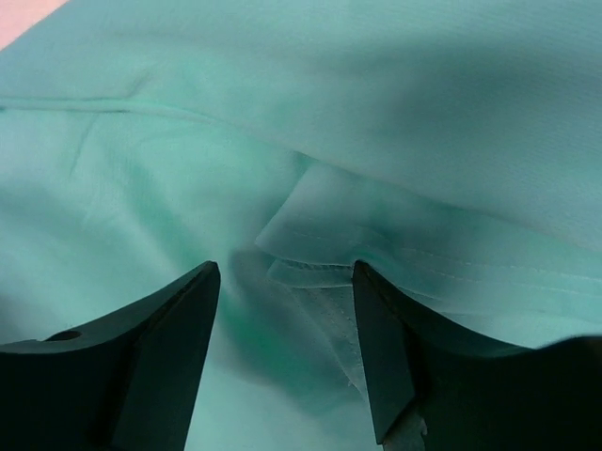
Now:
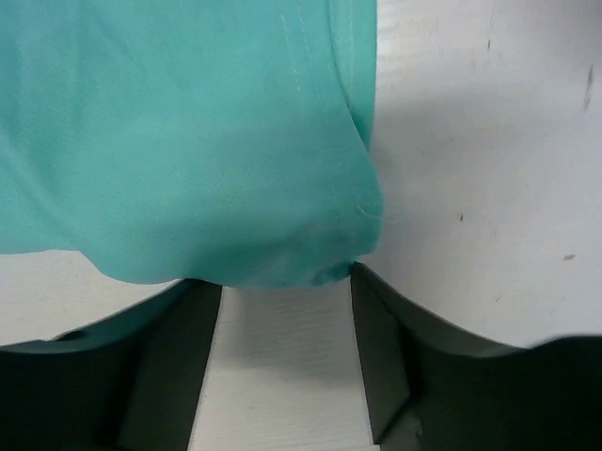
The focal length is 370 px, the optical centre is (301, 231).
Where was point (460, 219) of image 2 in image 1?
out of view
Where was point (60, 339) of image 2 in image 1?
on the gripper
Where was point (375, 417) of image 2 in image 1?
on the gripper
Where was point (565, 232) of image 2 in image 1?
out of view
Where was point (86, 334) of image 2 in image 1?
on the gripper
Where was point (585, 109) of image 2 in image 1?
out of view
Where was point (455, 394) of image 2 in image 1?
on the gripper
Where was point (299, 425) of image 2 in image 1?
out of view
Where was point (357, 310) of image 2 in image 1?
on the gripper
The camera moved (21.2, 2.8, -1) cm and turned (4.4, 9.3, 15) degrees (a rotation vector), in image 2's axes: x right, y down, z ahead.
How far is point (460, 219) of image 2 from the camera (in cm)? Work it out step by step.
Match in image 1: out of view, so can't triangulate
Depth ≈ 15.4 cm
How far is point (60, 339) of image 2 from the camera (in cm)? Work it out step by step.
Match in image 1: it moves with the camera, so can't triangulate
Depth ≈ 7.4 cm
